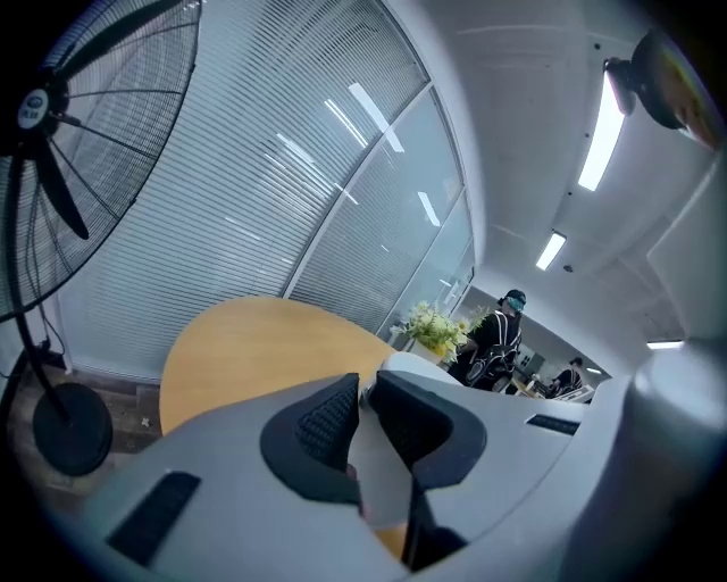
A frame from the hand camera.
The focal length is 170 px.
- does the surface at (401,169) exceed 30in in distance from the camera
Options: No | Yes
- Yes
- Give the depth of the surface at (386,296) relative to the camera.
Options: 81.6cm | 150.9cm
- 150.9cm
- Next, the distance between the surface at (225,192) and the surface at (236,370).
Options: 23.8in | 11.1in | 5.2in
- 23.8in
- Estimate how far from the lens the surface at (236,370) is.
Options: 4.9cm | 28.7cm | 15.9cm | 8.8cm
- 28.7cm
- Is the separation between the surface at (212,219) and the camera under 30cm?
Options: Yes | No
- No
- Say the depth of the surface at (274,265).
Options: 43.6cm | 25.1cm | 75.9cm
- 75.9cm
